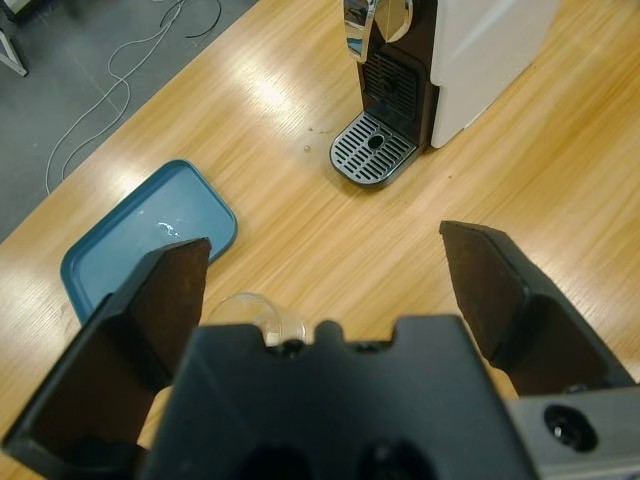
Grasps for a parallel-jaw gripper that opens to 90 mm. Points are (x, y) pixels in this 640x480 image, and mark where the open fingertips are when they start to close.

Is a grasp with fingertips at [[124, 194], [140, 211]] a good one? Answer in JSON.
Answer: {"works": true}

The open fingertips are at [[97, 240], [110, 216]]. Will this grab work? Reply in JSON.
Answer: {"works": false, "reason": "slips"}

